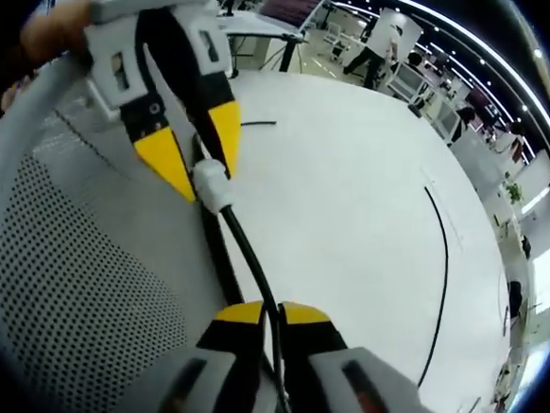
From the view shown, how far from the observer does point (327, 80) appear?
61.4cm

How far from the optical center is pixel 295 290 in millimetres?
228

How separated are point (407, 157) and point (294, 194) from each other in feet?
1.398

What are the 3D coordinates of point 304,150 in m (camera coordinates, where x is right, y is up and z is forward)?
(0.055, 0.104, 0.361)

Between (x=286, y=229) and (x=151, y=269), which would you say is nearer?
(x=151, y=269)

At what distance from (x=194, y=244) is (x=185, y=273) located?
0.039 m

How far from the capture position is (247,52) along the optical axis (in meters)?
2.279

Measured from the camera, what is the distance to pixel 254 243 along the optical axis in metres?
0.247

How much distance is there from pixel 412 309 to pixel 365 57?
4284 millimetres

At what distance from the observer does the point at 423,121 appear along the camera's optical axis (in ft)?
2.659

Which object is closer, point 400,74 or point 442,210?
point 442,210

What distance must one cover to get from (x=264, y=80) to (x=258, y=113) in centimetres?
19.0

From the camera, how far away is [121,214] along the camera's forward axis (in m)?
0.217

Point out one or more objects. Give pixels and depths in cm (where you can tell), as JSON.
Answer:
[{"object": "cable", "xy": [244, 245]}, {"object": "gland", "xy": [212, 180], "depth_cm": 10.0}]

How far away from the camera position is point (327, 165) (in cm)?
35.5

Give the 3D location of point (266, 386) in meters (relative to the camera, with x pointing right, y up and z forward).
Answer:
(-0.010, -0.202, 0.157)

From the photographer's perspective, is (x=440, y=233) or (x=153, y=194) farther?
(x=440, y=233)

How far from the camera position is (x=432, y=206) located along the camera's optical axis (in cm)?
40.4
